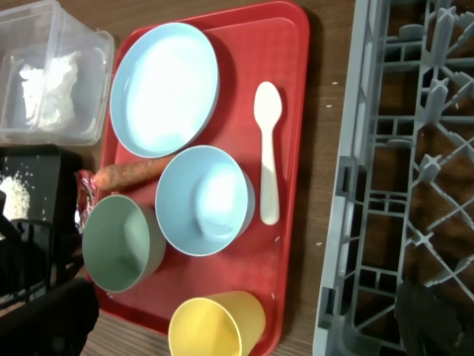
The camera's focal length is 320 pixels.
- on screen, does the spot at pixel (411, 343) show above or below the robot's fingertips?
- The spot at pixel (411, 343) appears below the robot's fingertips in the photo.
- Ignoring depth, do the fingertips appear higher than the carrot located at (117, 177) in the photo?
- No.
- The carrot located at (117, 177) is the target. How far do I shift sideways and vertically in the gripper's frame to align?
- It's 17 centimetres to the left and 11 centimetres down in the gripper's frame.
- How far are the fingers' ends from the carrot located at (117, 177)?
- Roughly 37 centimetres.
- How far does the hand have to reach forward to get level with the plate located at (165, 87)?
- The plate located at (165, 87): 38 centimetres.
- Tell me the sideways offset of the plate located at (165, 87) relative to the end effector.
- 11 centimetres to the left.
